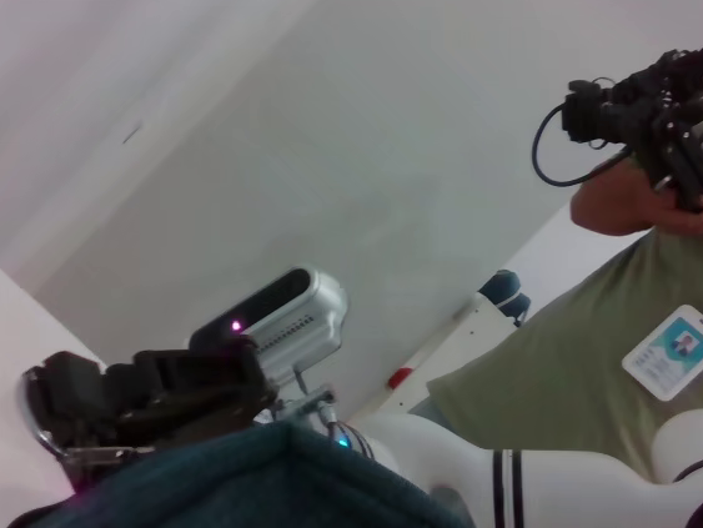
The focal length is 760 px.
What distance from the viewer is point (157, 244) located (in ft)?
4.840

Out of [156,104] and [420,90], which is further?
[420,90]

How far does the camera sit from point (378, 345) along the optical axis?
1.630 metres

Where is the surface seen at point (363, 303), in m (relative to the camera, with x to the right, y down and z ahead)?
(0.026, 0.085, 1.608)

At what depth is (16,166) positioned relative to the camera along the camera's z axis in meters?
0.875

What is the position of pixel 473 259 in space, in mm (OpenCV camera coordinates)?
(259, -11, 1618)

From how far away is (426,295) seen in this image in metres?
1.625

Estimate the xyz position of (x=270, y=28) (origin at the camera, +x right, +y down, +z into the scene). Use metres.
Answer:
(-0.140, -0.406, 1.314)

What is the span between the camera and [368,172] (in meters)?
1.549

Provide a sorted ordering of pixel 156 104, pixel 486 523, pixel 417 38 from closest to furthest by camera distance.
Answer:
1. pixel 486 523
2. pixel 156 104
3. pixel 417 38

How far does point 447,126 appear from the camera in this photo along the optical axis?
1544mm

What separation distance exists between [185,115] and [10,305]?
27.67 inches

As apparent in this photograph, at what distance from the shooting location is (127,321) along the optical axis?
1.494 metres

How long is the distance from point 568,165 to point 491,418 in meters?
0.792

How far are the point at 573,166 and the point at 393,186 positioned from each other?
0.369 meters

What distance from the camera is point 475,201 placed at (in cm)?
158.7

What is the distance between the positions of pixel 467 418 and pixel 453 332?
66.9 centimetres

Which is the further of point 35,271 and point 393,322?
point 393,322

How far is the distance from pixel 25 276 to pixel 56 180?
1.144 ft

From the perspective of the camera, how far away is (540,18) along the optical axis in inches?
59.23

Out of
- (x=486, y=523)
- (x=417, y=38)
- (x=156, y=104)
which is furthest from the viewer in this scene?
(x=417, y=38)

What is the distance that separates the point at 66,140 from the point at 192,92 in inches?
13.17
